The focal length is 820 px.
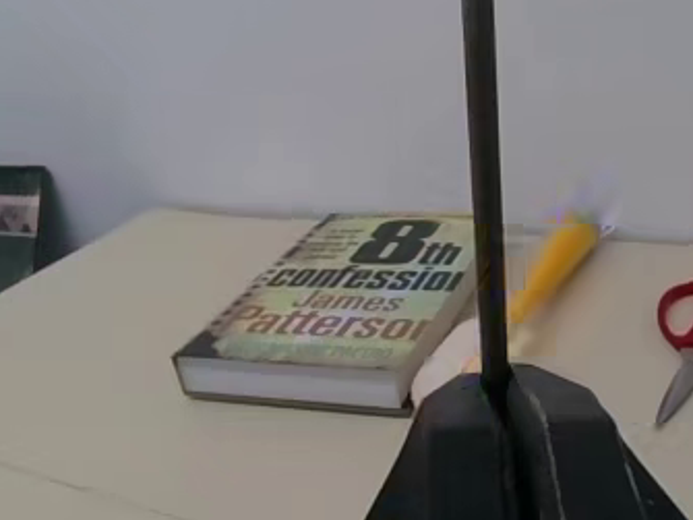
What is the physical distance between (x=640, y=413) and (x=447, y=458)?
41.5 cm

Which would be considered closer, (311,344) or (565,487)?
(565,487)

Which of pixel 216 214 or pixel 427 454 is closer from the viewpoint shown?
pixel 427 454

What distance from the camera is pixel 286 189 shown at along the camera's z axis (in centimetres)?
81.9

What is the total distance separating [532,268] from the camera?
22.86 inches

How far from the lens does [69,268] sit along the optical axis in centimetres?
81.6

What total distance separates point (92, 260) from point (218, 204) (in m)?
0.14

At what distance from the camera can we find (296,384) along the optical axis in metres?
0.52

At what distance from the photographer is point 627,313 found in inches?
21.46

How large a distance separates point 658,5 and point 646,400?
283 mm

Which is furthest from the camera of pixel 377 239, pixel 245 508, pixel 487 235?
pixel 377 239

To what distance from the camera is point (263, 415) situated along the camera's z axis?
523 millimetres

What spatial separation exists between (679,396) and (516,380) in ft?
1.34

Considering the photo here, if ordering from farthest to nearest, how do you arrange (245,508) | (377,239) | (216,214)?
(216,214)
(377,239)
(245,508)

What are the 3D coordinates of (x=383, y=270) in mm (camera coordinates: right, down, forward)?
(29, 8, 608)

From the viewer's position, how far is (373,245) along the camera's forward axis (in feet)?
2.13

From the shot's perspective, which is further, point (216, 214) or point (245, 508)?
point (216, 214)

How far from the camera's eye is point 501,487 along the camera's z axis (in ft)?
0.23

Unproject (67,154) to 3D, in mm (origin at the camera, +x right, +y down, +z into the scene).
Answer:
(-321, -121, 971)

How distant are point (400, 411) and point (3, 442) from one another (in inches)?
10.75

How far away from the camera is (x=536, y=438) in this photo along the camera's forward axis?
0.07 m

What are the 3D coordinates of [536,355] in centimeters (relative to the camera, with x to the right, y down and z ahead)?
(12.6, 6.2, 52.3)

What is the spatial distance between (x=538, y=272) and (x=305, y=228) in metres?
0.29
